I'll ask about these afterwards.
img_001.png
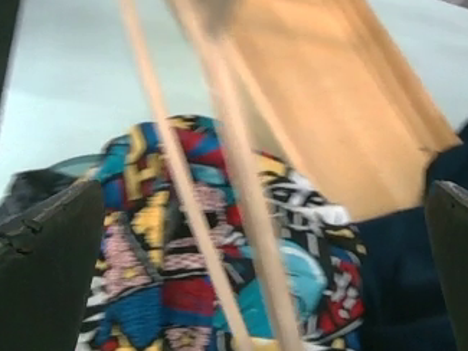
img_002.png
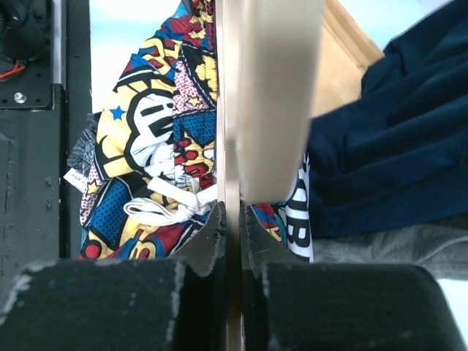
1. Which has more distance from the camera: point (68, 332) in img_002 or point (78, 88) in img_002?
Point (78, 88) in img_002
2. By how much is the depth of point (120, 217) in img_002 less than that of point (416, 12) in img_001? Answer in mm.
534 mm
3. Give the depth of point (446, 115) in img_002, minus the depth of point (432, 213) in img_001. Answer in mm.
67 mm
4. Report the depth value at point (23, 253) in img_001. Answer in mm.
103 mm
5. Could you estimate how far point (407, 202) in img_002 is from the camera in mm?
224 mm
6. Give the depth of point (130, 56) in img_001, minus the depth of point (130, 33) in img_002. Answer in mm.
121 mm
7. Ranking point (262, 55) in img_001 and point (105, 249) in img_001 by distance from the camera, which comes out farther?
Point (262, 55) in img_001
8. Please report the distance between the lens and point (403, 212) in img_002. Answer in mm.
230 mm
